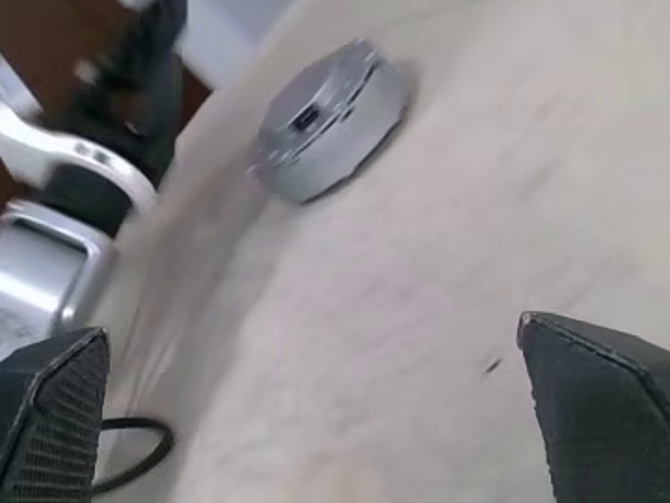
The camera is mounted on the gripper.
How far is the lid at <324, 114> from the point at <378, 498>? A rough figure will do.
Looks like 8 in.
Please tell me the depth of the lid at <324, 114> as seen from the camera. A rough figure will do.
Roughly 14 in.
Measure how much further back the point at <40, 198> is relative to the point at <548, 418>. A rough figure will do.
By about 11 in.
How far away does the point at <378, 498> sit from the point where this was shot? A rough figure will do.
The depth is 9 in.
What is the Euclidean distance between the point at <110, 90> and the point at <136, 177>? A rough figure will do.
It comes to 2 in.
Depth check: is the point at <306, 451> in front of the point at <639, 475> from the camera's point of view? Write 1 for yes and 0 for no.
0
